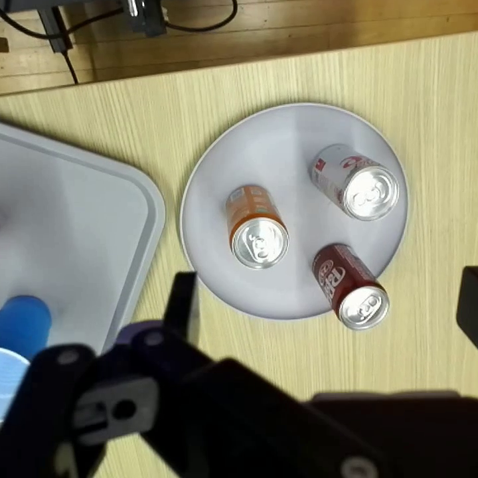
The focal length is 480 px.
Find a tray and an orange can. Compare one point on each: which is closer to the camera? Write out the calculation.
Tray: at (76, 203), depth ≈ 52.7 cm
Orange can: at (258, 238), depth ≈ 45.5 cm
Compare the depths: 45.5 < 52.7
Answer: orange can
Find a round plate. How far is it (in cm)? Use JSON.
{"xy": [261, 155], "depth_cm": 53.0}
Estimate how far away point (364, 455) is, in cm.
7.1
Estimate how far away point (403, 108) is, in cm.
53.1
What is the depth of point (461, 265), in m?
0.619
